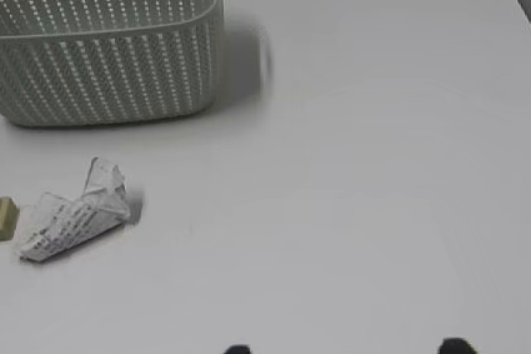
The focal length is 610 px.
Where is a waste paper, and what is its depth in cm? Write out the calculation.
Location: (73, 217)
Opposite edges: (21, 235), (124, 183)
Span in the image = √((124 − 21)² + (235 − 183)²) = 115 px
Physical span ≈ 7.5 cm
Distance = focal length × physical span / span in the image = 610 × 7.5 / 115 = 39.8 cm
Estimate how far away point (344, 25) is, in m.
0.58
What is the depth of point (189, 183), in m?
0.46
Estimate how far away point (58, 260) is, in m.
0.41
